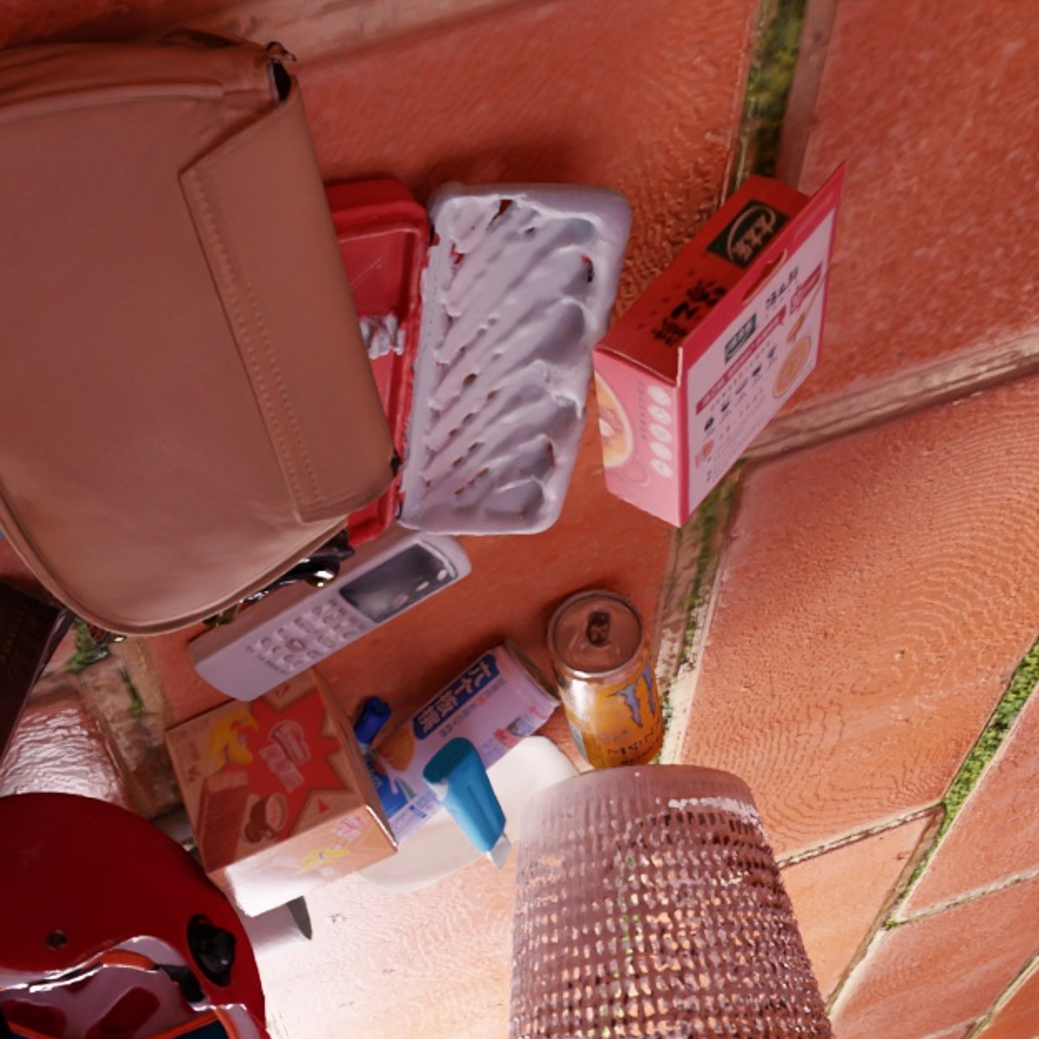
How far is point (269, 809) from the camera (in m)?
0.811
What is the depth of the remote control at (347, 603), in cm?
78.5
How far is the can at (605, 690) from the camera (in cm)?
91.7
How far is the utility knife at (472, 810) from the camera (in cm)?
89.9
